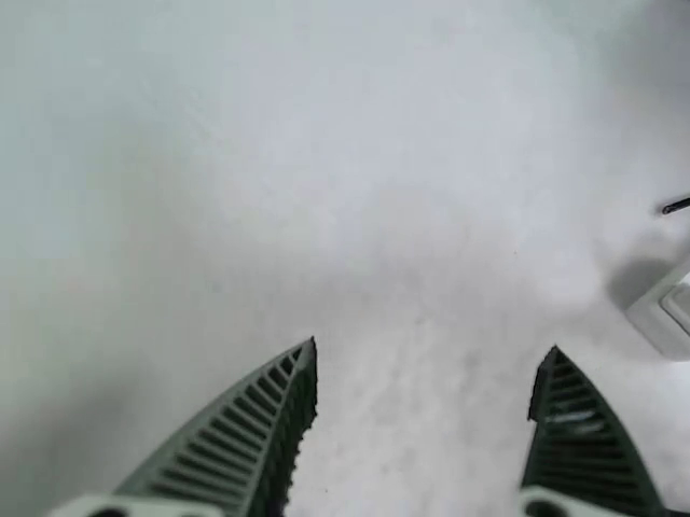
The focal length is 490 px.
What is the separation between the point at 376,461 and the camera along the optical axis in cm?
18.3

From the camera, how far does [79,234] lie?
0.711ft

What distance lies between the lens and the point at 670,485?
0.180 metres

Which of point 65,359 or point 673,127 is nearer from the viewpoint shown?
point 65,359

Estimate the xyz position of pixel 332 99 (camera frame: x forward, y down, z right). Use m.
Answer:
(0.252, -0.084, -0.007)

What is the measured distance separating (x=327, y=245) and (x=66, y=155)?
0.133 metres

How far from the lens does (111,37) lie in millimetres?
264

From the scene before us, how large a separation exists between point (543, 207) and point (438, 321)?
0.259 feet

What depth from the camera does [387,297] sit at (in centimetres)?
21.0

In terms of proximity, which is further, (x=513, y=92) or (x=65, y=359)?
(x=513, y=92)

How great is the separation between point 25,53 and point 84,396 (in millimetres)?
194

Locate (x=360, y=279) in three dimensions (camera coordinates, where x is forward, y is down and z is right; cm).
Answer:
(21.3, 0.8, 0.7)

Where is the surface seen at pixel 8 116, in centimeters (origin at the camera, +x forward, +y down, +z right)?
(24.6, -7.3, -17.0)

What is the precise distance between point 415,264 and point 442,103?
92 millimetres

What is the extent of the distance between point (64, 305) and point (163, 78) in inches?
4.96

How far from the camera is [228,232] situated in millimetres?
217

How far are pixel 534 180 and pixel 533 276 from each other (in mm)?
50

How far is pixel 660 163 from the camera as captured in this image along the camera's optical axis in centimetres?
24.4

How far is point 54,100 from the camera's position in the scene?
0.247 m

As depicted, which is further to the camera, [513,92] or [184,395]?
[513,92]

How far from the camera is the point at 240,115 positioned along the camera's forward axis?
0.806 feet
